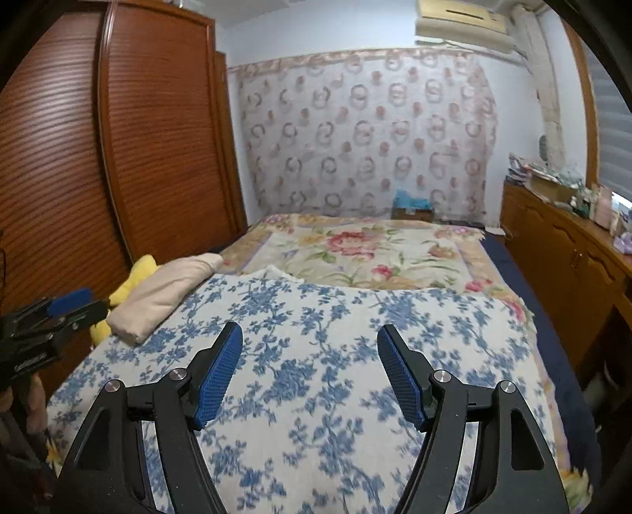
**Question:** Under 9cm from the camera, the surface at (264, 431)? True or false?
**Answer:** false

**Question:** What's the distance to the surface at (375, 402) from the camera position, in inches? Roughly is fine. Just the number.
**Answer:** 9

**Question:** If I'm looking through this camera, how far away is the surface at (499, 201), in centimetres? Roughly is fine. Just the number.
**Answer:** 164

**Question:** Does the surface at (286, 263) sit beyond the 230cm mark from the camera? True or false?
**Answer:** false

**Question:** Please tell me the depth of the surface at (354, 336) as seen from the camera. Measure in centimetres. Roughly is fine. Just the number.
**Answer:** 31

